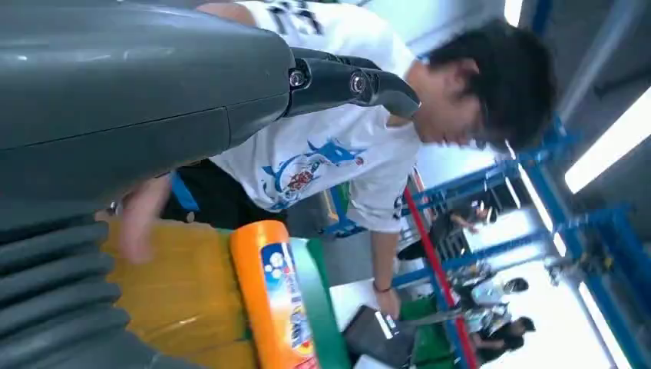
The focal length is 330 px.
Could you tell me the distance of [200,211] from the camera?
2.179 ft

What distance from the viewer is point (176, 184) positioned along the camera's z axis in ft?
2.127

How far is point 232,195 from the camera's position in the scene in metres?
0.744

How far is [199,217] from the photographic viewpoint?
0.657 meters

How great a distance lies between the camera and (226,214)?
0.710 m
